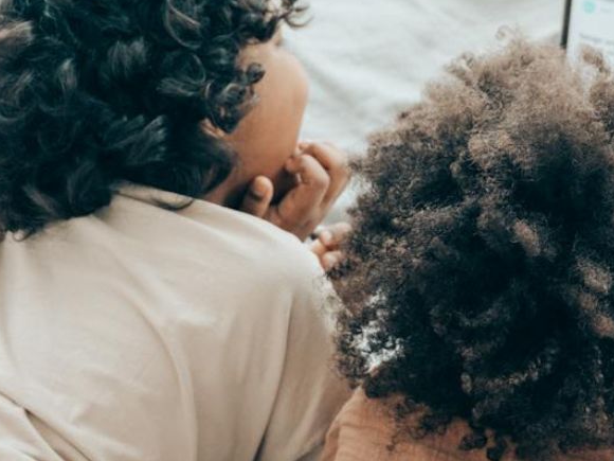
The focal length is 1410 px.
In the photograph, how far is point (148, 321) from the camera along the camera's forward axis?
3.40 ft

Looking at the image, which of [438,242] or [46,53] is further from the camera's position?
[46,53]

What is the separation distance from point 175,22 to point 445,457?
1.26 ft

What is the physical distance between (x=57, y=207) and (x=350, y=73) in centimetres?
64

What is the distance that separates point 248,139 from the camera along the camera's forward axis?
114cm

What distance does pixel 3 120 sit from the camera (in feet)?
3.45

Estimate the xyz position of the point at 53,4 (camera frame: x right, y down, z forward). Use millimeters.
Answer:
(-189, -168, 1063)

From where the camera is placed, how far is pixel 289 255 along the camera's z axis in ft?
3.49

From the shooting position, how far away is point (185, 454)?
1045 millimetres

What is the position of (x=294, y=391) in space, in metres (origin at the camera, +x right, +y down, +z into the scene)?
(-0.01, 0.12, 1.06)

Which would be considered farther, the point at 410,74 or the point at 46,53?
the point at 410,74

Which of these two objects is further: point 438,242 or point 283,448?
point 283,448

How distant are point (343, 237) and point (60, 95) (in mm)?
240

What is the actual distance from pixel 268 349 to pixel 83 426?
0.48ft

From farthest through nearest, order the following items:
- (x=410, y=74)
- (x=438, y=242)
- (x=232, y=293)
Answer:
(x=410, y=74) → (x=232, y=293) → (x=438, y=242)

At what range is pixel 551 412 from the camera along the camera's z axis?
2.85ft

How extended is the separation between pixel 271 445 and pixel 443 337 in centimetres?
25

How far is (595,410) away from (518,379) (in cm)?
6

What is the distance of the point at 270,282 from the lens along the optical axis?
1.05 metres

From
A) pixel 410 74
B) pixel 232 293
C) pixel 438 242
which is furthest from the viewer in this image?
pixel 410 74

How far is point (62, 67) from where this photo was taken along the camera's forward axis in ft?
3.43

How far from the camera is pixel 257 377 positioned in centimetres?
105

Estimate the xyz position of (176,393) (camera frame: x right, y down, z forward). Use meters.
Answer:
(-0.10, 0.12, 1.03)
